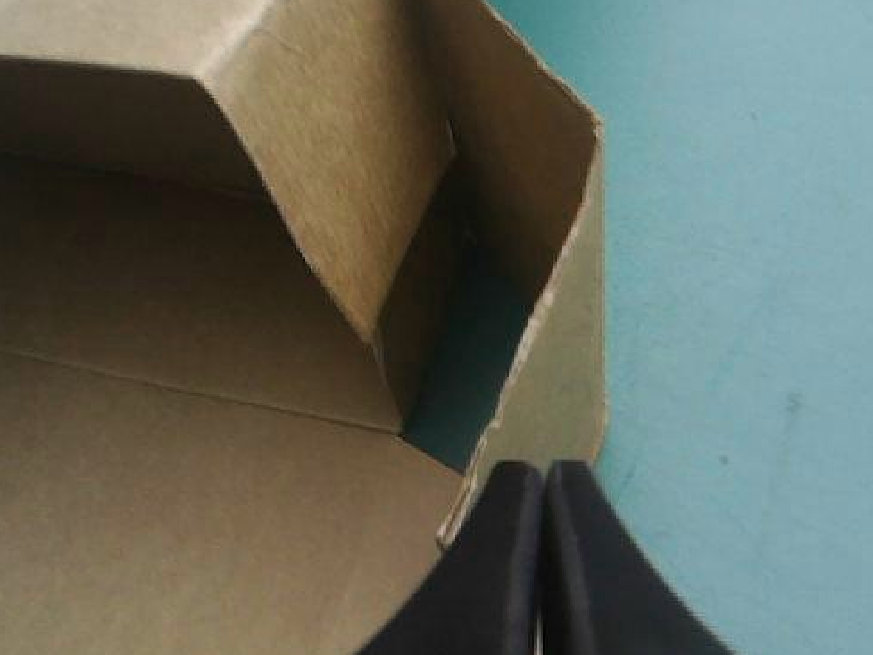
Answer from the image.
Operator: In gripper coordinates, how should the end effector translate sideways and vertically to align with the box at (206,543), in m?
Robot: Left by 0.124 meters, down by 0.133 meters.
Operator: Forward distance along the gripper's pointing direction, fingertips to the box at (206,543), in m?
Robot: Approx. 0.175 meters.
